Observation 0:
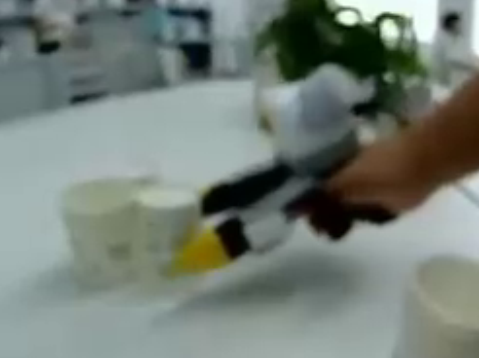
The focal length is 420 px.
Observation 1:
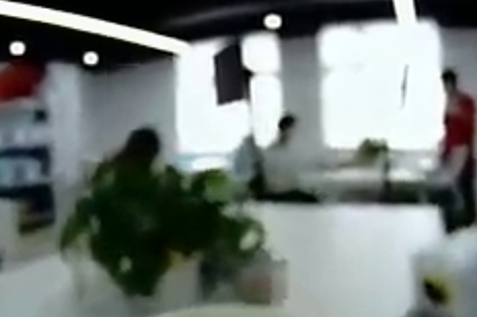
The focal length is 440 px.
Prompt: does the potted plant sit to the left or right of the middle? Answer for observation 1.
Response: left

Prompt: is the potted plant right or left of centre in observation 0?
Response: right

